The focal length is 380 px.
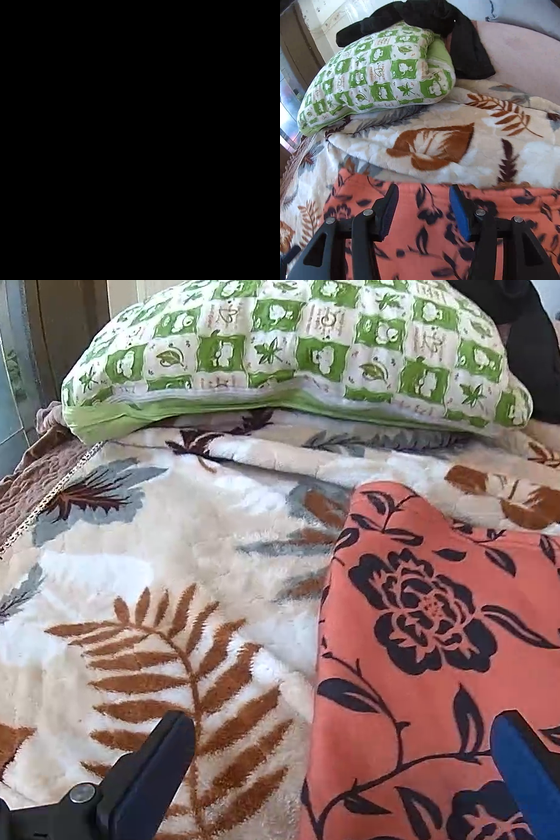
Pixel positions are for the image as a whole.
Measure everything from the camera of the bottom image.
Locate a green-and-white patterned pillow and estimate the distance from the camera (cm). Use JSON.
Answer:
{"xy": [294, 341], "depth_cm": 29.9}

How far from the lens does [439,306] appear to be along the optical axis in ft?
0.93

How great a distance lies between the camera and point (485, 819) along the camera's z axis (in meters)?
0.10

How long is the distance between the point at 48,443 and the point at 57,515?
0.19m

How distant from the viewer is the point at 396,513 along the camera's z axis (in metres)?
0.21

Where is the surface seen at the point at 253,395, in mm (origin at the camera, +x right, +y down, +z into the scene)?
(-30, -160, 341)

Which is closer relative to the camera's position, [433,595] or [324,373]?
[433,595]

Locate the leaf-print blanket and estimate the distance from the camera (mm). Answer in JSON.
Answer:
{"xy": [110, 578], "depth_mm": 242}

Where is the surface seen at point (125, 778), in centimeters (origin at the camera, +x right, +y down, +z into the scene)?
(-4.0, 5.1, 7.5)

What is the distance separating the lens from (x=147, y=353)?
30.5 centimetres

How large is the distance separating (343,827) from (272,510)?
220 mm

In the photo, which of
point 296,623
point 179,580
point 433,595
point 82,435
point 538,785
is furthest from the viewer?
point 82,435

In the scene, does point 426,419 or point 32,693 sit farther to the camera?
point 426,419

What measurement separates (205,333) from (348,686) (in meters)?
0.33

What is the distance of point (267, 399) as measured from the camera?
0.35 meters

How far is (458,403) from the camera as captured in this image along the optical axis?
30.4 cm

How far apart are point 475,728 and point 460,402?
29.6 centimetres

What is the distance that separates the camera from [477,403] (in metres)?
0.30

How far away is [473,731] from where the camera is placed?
12.5 centimetres
